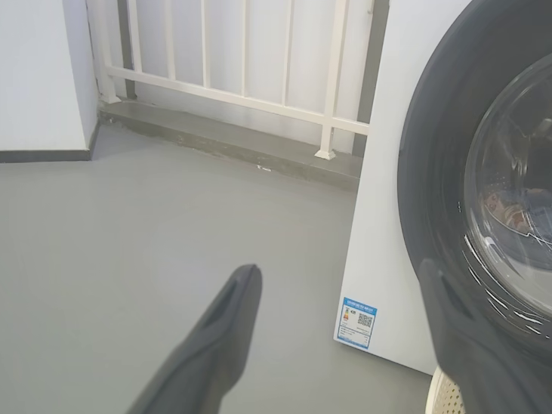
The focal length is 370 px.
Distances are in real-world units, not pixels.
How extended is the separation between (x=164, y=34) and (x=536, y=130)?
161.3 centimetres

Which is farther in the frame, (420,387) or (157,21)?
(157,21)

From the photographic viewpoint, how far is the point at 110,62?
1.845m

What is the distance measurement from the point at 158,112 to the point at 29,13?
0.603m

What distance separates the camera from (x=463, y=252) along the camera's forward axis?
0.504m

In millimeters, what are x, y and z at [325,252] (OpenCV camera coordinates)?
(146, 135, 1063)

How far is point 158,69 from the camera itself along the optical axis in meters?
1.785

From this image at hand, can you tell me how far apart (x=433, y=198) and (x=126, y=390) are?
23.47 inches

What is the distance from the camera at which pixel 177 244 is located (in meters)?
1.079

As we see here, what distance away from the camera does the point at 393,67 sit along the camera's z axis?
1.618 feet

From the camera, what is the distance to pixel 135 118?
5.929 ft

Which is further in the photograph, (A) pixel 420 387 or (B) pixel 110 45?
(B) pixel 110 45

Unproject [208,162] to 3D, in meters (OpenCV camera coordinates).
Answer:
(-0.270, -0.181, 1.640)

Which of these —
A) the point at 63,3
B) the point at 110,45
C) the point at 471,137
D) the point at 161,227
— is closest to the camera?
the point at 471,137

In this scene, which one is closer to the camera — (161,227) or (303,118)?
(161,227)

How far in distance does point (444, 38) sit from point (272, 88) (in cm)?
115.5

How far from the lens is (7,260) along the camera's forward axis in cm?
99.7

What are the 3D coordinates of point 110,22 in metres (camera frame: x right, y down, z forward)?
(-0.701, -0.797, 1.780)

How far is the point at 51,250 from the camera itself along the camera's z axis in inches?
40.95

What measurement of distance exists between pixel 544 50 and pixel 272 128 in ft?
4.414

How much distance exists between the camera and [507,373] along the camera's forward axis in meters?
0.057

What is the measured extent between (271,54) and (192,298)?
1020 millimetres

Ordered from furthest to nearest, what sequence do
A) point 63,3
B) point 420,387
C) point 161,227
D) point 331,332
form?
point 63,3
point 161,227
point 331,332
point 420,387
